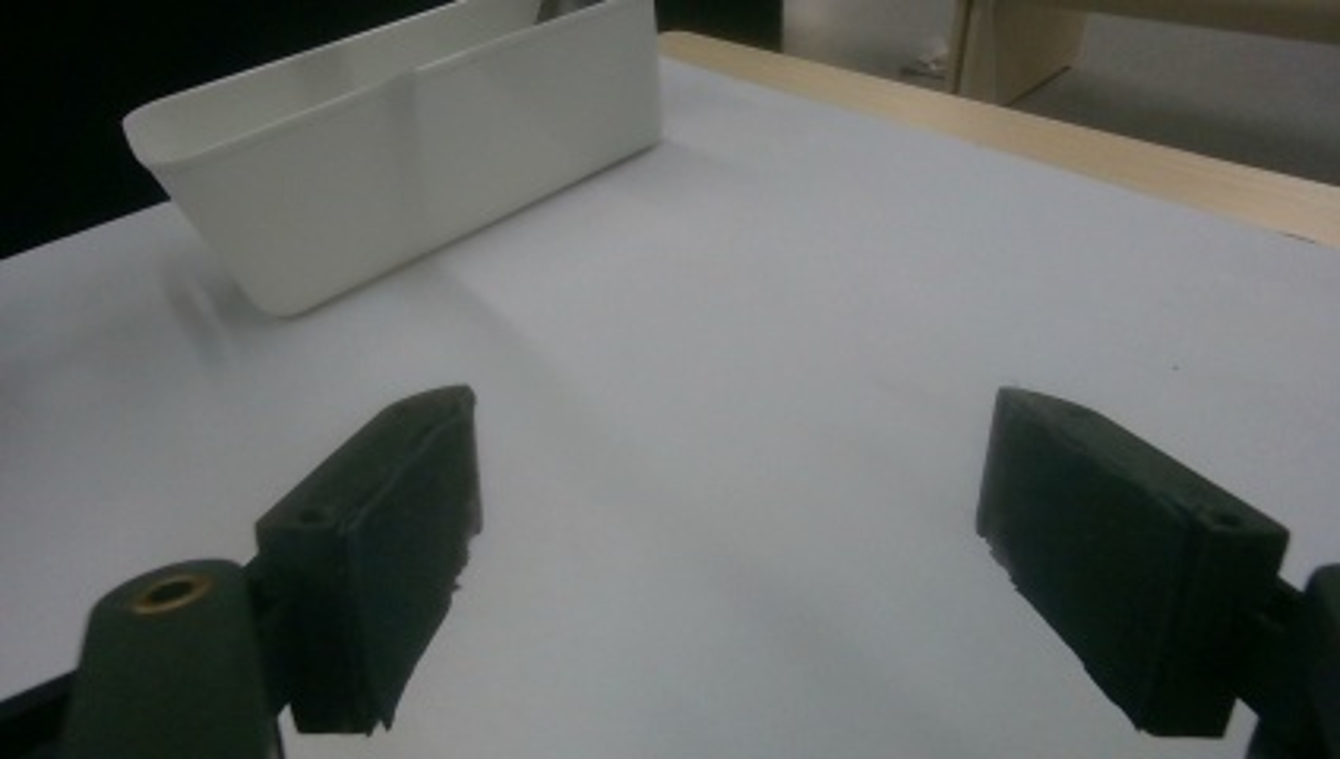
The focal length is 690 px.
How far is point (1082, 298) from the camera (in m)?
0.292
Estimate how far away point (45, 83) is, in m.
0.502
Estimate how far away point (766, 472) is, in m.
0.248
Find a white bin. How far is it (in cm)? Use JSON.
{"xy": [355, 150], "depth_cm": 33.0}
